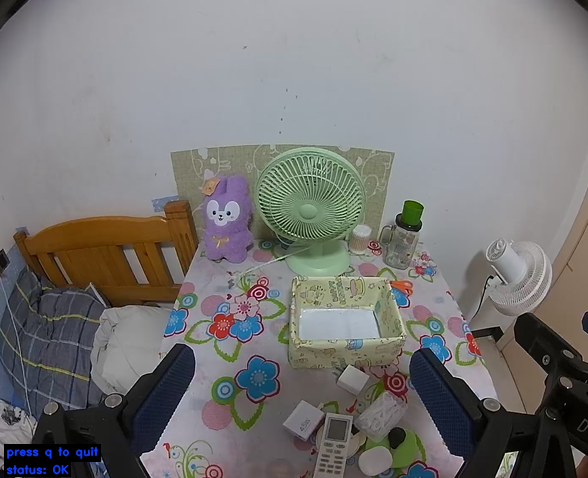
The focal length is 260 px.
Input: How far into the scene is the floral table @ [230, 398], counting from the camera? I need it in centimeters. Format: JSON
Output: {"estimate_cm": 38.3}
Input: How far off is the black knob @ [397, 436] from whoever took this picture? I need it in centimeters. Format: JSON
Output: {"estimate_cm": 30.6}
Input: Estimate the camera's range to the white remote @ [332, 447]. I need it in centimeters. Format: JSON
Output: {"estimate_cm": 28.9}
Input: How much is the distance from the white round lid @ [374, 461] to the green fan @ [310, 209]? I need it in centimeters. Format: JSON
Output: {"estimate_cm": 45.1}
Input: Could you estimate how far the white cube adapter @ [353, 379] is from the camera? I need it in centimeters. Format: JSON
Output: {"estimate_cm": 39.4}
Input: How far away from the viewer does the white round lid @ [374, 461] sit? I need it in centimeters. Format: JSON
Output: {"estimate_cm": 26.8}
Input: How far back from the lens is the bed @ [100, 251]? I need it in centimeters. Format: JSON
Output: {"estimate_cm": 73.9}
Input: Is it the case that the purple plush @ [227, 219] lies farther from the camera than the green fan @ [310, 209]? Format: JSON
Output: {"estimate": true}
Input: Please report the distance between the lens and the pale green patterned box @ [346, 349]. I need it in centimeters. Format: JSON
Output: {"estimate_cm": 38.4}
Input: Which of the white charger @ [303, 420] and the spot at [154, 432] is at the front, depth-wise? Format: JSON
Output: {"estimate": "spot at [154, 432]"}
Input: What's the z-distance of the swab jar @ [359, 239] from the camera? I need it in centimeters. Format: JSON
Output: {"estimate_cm": 69.7}
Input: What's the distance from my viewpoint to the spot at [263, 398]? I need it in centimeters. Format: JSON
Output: {"estimate_cm": 38.6}
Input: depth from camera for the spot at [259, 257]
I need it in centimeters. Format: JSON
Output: {"estimate_cm": 71.1}
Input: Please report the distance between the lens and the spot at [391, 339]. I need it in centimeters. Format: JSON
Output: {"estimate_cm": 38.2}
